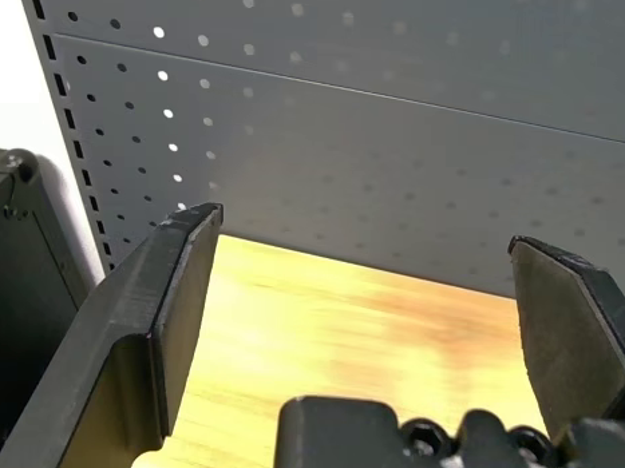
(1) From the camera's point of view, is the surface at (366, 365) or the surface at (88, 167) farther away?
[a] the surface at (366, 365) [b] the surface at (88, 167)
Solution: [b]
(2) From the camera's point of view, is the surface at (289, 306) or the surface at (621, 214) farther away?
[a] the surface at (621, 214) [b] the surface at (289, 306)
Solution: [b]
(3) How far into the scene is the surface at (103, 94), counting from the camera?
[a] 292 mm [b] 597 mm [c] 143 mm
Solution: [a]
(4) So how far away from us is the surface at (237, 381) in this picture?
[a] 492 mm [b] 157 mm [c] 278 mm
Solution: [c]
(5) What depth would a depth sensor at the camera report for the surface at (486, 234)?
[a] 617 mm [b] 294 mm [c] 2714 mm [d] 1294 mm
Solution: [b]
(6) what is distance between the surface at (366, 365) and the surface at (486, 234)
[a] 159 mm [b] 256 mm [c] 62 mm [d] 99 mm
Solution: [d]
